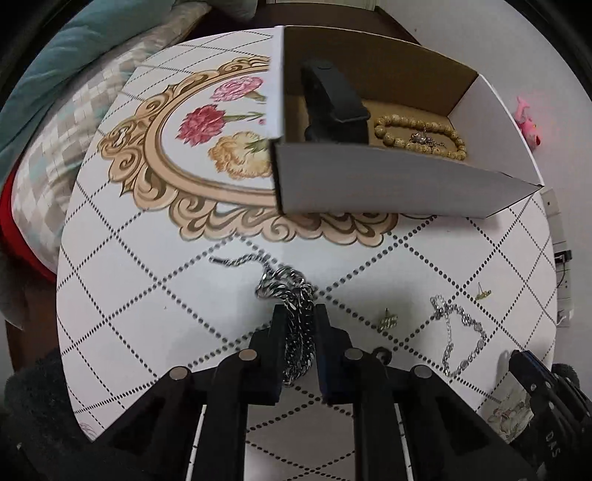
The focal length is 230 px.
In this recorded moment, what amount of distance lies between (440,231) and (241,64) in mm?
253

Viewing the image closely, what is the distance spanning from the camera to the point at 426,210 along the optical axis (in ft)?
0.46

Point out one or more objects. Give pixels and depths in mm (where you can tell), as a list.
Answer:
- white cardboard box [370, 185]: 107 mm
- thick steel chain [289, 292]
- checked pillow [59, 137]
- black wristband [335, 98]: 105 mm

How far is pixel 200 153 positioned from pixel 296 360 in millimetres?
160

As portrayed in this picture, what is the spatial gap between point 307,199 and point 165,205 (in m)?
0.10

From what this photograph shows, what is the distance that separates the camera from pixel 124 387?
113mm

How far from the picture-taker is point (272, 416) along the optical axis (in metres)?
0.12

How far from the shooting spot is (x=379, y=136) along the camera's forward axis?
0.512ft

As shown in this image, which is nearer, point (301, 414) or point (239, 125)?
point (301, 414)

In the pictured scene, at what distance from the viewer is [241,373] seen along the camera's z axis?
0.224ft

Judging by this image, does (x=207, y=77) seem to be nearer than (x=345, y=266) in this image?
No

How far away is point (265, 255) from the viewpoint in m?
0.14

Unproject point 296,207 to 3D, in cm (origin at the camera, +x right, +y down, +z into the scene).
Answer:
(-0.1, -2.6, 13.3)

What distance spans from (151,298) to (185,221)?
0.06 metres

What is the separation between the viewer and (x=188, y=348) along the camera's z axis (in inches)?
4.87

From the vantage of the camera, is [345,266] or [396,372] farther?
[345,266]

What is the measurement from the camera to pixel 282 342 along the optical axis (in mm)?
89

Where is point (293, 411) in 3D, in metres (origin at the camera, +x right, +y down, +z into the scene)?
(-0.003, 0.101, 0.118)
